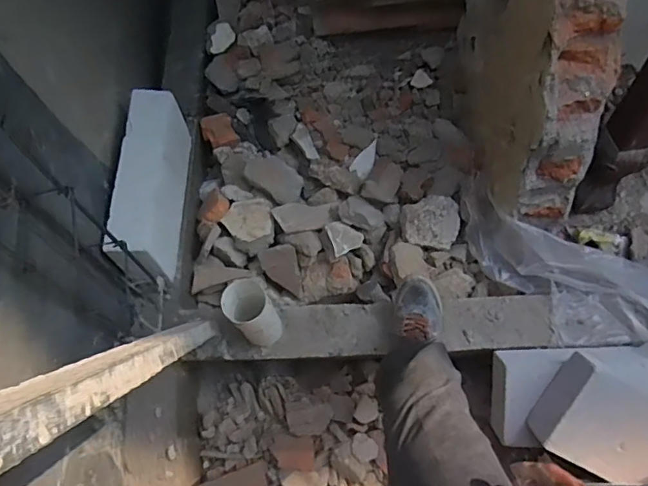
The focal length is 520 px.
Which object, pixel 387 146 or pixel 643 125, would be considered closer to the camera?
pixel 643 125

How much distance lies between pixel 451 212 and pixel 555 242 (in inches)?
10.56

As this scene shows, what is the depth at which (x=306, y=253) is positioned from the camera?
1.378 meters

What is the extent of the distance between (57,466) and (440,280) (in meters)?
0.956

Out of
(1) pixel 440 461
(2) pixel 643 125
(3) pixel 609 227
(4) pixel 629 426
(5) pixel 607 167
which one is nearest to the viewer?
(1) pixel 440 461

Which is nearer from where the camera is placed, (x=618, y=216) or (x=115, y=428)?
(x=115, y=428)

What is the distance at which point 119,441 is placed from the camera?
3.671 ft

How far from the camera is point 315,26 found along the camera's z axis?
5.407 ft

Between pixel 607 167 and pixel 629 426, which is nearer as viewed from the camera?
pixel 629 426

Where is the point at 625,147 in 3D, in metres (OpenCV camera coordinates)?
(0.758, -0.239, 1.294)

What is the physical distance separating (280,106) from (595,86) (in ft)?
2.757

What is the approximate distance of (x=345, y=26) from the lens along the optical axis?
5.154 ft

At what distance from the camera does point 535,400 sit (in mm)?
1154

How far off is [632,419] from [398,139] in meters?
0.901

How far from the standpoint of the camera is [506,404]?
118.3 centimetres

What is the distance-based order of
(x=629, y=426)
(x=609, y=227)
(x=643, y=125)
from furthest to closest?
(x=609, y=227), (x=643, y=125), (x=629, y=426)

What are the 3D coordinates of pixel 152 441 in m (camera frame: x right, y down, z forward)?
(-0.385, 0.445, 1.159)

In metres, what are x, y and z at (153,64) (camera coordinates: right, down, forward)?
(-0.512, -0.536, 1.546)

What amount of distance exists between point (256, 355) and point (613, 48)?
0.993 meters

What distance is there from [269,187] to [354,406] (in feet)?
2.115

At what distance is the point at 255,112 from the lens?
154.2 centimetres

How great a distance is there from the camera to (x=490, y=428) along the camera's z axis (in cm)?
130.2

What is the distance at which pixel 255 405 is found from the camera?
135.1 cm
